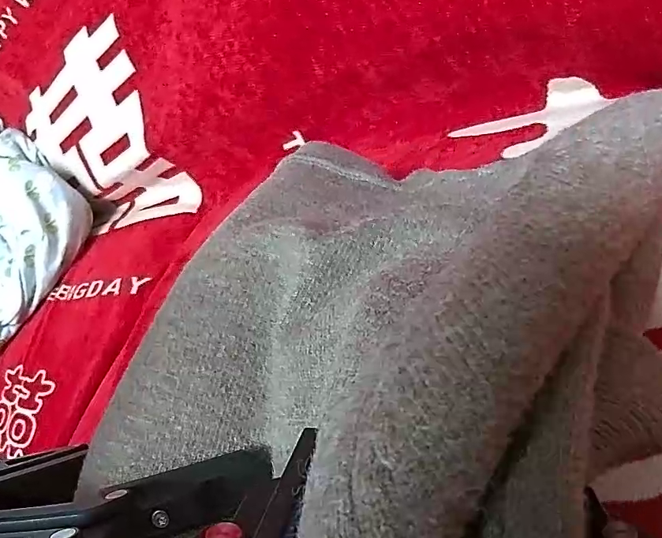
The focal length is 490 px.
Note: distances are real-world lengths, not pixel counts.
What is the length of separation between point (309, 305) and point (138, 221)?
54.9cm

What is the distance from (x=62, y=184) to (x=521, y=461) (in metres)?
0.73

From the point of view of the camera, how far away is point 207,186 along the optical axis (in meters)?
0.58

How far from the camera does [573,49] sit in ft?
0.85

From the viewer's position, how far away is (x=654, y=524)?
0.353 feet

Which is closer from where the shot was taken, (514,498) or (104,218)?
(514,498)

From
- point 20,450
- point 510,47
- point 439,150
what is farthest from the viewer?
point 20,450

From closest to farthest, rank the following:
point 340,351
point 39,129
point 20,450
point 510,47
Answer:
point 340,351, point 510,47, point 20,450, point 39,129

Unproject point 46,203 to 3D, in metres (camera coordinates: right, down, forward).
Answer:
(-0.418, -0.104, 0.618)

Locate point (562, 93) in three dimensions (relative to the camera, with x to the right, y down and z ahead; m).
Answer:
(0.160, -0.131, 0.304)

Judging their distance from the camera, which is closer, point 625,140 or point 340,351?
point 625,140

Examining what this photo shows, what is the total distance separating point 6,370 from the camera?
0.56 meters

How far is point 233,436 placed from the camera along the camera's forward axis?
0.469 ft

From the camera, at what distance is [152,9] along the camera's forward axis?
44.9 centimetres

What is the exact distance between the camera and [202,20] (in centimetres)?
39.0

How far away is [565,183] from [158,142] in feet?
1.68

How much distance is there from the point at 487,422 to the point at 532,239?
0.04 m

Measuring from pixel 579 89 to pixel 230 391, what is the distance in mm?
303

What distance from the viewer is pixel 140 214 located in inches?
25.37

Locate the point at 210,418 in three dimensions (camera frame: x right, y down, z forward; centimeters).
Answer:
(-4.0, 4.7, 14.9)

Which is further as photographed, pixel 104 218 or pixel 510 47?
pixel 104 218

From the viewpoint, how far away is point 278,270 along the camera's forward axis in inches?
6.92
